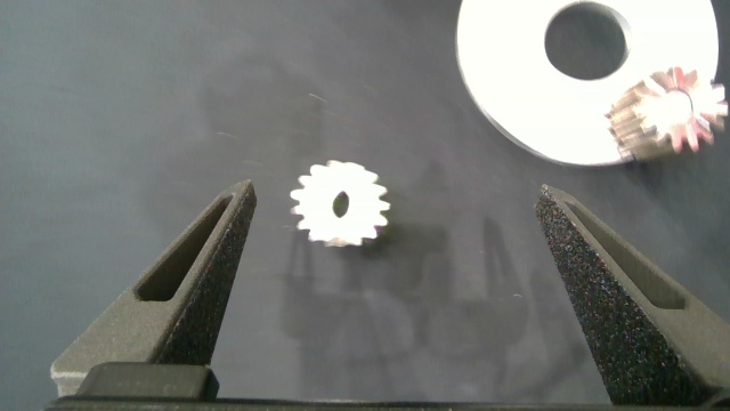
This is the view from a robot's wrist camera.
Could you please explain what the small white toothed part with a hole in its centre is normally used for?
It is a gear, normally used to pass rotation and force to other gears in a mechanism.
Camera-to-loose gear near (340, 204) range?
The depth is 18 cm.
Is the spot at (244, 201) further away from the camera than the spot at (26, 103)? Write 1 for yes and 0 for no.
0
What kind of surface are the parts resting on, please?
A smooth, dark grey surface
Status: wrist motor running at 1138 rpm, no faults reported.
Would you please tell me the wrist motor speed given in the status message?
1138 rpm
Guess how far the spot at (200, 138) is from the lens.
Its depth is about 21 cm.
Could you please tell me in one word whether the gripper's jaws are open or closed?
Open
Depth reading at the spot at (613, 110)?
About 19 cm.
